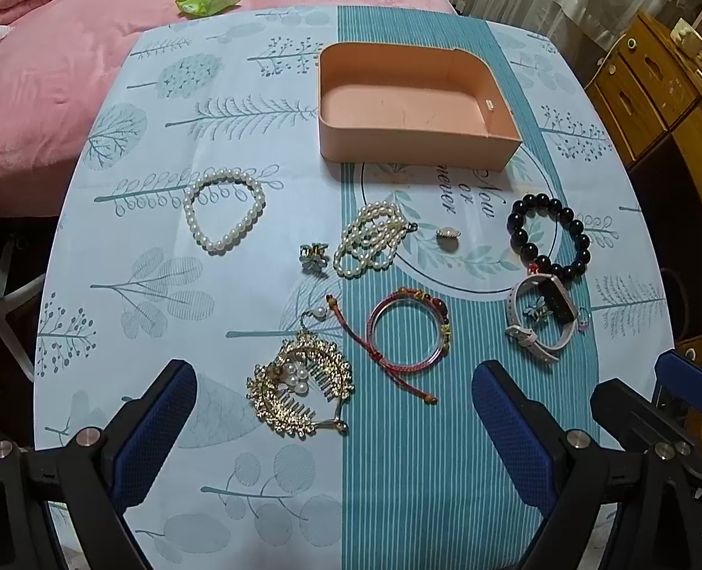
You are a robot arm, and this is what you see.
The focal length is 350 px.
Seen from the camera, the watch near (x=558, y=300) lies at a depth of 9.9 inches.
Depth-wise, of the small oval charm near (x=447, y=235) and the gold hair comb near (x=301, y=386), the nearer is the gold hair comb.
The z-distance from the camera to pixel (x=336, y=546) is 8.0 inches.
